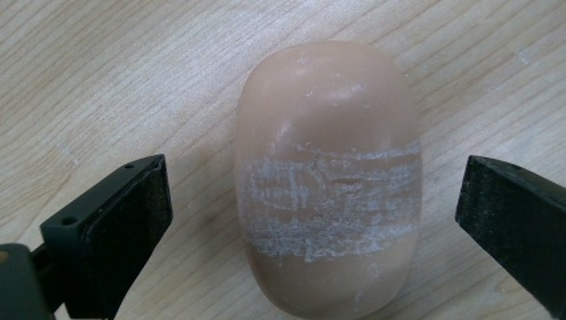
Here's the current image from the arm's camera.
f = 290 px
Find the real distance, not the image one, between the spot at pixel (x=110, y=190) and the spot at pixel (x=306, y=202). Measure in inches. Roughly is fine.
Best guess: 2 in.
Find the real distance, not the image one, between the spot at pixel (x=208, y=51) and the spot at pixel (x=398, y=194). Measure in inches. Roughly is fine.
Best guess: 3 in.
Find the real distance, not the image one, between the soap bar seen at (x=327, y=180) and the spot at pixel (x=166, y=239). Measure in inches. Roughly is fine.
Best guess: 3 in.
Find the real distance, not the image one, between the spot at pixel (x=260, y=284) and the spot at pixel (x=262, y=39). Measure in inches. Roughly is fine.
Best guess: 3 in.
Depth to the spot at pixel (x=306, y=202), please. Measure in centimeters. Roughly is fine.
I'd say 8 cm.
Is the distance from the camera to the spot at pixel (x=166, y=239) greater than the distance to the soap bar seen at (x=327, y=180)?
Yes.
